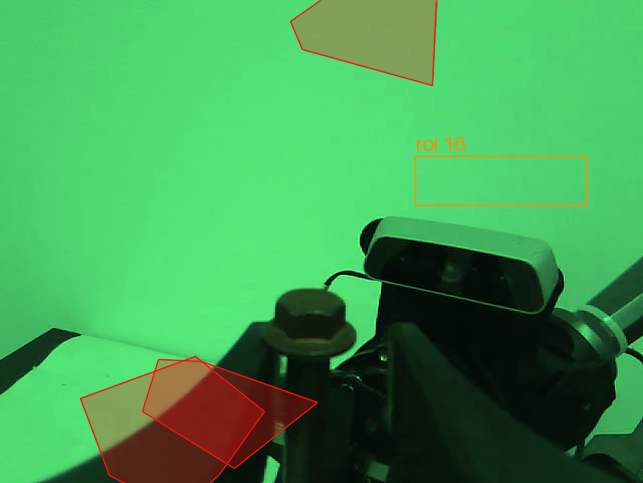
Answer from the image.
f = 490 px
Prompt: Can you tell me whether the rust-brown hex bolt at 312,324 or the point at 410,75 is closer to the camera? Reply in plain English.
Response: I'd say the rust-brown hex bolt at 312,324.

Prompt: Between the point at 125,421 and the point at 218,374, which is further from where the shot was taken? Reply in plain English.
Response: It would be the point at 125,421.

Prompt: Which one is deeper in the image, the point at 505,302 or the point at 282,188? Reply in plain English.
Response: The point at 282,188, it's more distant.

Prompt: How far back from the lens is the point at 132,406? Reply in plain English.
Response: Its depth is about 59.4 cm.

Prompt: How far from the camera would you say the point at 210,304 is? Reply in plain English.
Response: Roughly 64.4 cm from the viewpoint.

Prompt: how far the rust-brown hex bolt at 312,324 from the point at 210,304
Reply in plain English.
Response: Approximately 56.4 cm.

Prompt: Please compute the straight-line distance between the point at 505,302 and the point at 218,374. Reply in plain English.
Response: Best guess: 14.4 cm.

